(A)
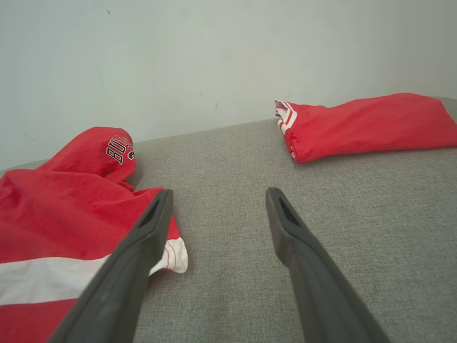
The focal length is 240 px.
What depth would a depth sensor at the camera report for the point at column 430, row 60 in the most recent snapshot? Approximately 427 millimeters.
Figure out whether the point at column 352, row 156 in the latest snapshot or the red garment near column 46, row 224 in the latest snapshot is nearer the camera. Going with the red garment near column 46, row 224 in the latest snapshot.
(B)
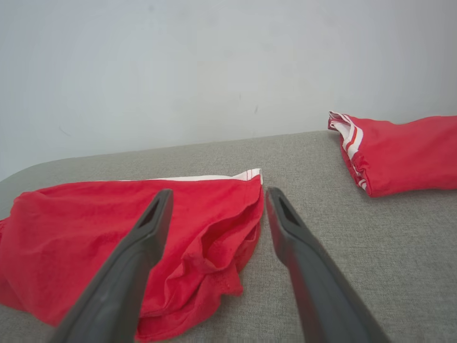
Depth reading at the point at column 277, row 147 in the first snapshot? The point at column 277, row 147 in the first snapshot sits about 273 millimeters away.
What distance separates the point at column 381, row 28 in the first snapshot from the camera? Looks like 418 millimeters.
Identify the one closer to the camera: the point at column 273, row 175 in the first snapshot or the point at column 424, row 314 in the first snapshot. The point at column 424, row 314 in the first snapshot, I think.
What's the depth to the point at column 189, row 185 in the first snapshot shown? Estimated at 232 millimeters.
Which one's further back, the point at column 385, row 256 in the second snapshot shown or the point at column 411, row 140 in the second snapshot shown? My answer is the point at column 411, row 140 in the second snapshot shown.
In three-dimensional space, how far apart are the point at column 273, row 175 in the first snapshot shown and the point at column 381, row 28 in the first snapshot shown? Approximately 399 millimeters.
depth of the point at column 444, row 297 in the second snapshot 130 millimeters or so.
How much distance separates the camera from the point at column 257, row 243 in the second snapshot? The camera is 170 millimeters from the point at column 257, row 243 in the second snapshot.
